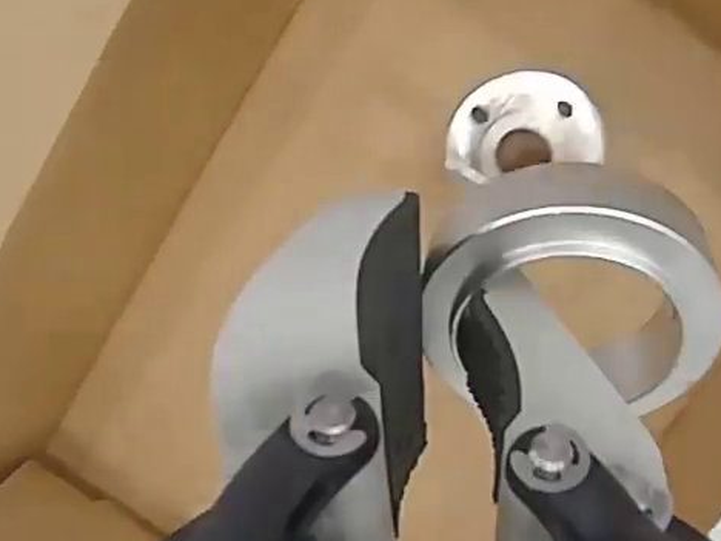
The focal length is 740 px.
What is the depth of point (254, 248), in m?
0.287
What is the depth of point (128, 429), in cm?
30.6
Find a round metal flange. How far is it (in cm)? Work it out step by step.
Location: (523, 119)
Edges: (447, 135), (597, 110)
Size in the image = sqrt((597 - 447)^2 + (135 - 110)^2) = 152 px
True size ≈ 5.3 cm
Distance from the camera = focal length * true size / size in the image = 740 * 5.3 / 152 = 25.8 cm
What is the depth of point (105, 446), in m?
0.309
